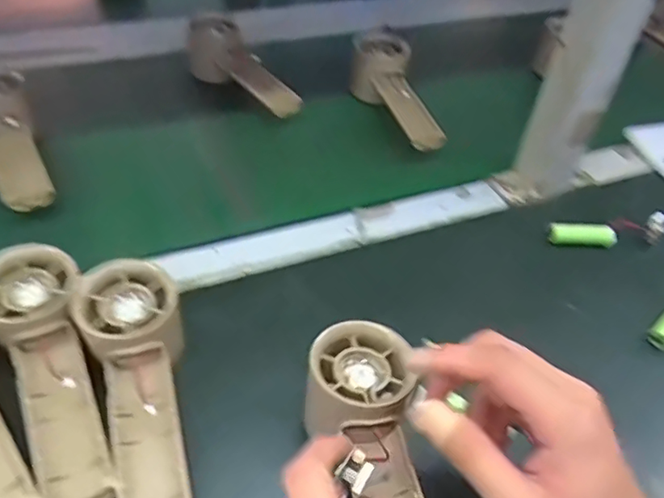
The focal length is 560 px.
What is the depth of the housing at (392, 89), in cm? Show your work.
Opposite edges: (372, 28), (421, 151)
Actual size ≈ 13.0 cm
Size in pixels = √((421 - 372)² + (151 - 28)²) = 132 px
Depth = focal length × actual size / size in pixels = 560 × 13.0 / 132 = 55.2 cm
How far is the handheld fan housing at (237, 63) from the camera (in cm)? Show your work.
Opposite edges: (195, 16), (284, 117)
Actual size ≈ 13.6 cm
Size in pixels = √((284 - 195)² + (117 - 16)²) = 135 px
Depth = focal length × actual size / size in pixels = 560 × 13.6 / 135 = 56.4 cm
